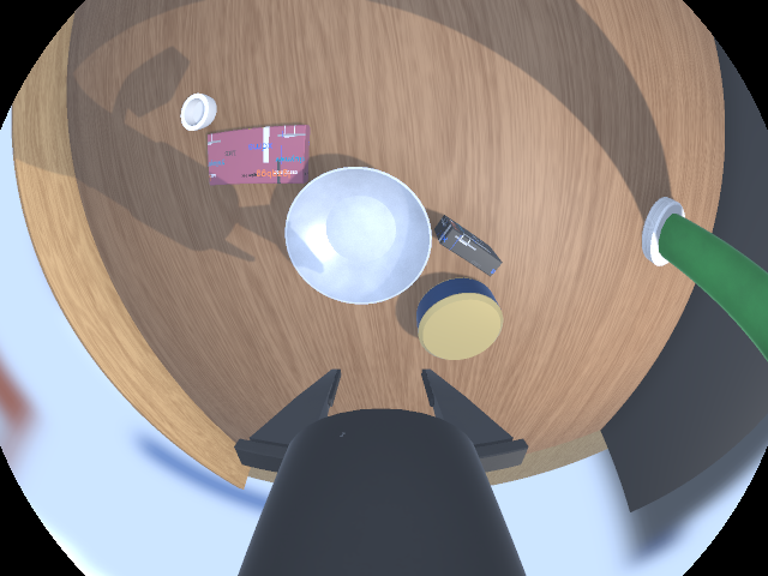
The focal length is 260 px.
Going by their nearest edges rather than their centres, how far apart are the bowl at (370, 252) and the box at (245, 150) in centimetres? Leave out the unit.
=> 1.2
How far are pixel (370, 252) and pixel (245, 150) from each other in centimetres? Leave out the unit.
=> 14.3
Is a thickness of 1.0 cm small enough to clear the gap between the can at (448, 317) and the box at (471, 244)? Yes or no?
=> yes
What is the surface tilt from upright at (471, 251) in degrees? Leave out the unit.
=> 89
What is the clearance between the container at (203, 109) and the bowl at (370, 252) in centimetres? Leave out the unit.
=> 11.9
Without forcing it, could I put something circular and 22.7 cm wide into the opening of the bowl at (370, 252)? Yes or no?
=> no
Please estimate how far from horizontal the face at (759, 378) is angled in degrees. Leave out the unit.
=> 90
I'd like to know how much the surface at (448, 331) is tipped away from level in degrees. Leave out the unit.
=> 0
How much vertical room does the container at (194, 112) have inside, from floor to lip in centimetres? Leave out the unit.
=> 1.1
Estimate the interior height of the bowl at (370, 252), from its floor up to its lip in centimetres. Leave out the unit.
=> 2.8
